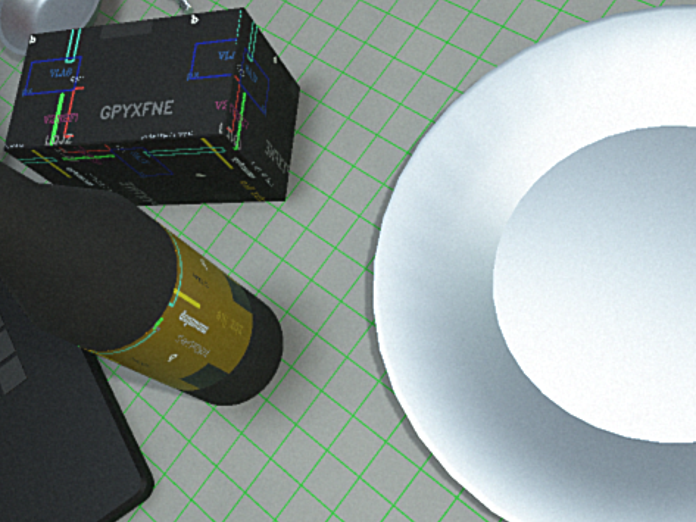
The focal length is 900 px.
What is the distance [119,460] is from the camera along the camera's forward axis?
44.9cm

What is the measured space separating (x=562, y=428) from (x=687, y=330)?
6.7cm

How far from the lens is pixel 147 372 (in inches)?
15.19

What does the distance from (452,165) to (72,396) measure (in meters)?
0.231

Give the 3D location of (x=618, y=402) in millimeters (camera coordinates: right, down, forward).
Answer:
(115, 60, 395)

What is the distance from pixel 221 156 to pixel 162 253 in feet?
0.343

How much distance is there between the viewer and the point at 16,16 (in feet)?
1.901

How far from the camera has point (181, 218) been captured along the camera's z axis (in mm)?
501

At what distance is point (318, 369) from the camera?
1.462 feet

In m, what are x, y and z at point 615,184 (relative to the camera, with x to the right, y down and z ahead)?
(0.123, -0.035, 0.428)

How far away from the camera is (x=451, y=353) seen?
1.365 ft

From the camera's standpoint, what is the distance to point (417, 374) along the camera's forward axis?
1.353 feet

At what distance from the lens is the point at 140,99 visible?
435mm

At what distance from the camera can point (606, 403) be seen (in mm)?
396

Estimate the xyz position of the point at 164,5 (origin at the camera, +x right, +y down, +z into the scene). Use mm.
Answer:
(-115, -159, 558)
